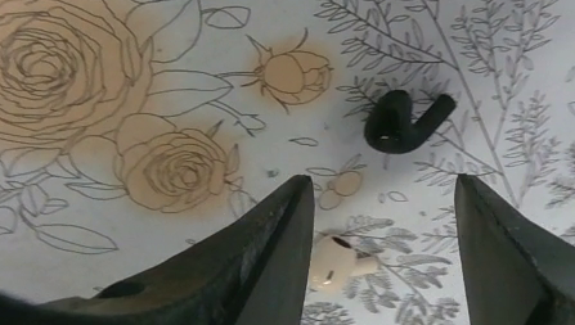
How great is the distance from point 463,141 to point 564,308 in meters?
0.128

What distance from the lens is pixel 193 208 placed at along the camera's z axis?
16.2 cm

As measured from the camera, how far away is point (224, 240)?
10.1 cm

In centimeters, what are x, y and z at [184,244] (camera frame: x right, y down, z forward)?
(-2.8, 2.3, 16.9)

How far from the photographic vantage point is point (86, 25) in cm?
12.3

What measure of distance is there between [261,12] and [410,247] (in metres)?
0.112

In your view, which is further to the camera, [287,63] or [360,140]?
[360,140]

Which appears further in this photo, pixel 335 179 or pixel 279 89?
pixel 335 179

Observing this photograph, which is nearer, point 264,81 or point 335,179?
point 264,81

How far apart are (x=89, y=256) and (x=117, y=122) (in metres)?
0.042

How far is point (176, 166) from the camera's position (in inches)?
5.97

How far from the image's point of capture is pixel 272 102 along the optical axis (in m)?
0.148

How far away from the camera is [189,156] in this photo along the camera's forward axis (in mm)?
151

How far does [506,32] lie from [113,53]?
4.28 inches

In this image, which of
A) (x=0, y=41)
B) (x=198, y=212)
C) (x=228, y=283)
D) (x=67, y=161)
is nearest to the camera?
(x=228, y=283)

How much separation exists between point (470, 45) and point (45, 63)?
0.109 metres

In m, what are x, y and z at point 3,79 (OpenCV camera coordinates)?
(-0.058, -0.018, 0.125)

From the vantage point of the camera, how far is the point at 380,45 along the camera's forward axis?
0.147m

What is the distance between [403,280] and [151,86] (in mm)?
128

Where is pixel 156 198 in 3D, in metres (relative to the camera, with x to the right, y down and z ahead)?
(-0.034, 0.009, 0.156)

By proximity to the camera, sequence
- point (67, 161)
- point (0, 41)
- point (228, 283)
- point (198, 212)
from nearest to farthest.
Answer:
point (228, 283), point (0, 41), point (67, 161), point (198, 212)

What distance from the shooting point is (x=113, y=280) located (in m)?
0.168

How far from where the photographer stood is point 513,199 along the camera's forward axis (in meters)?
0.210
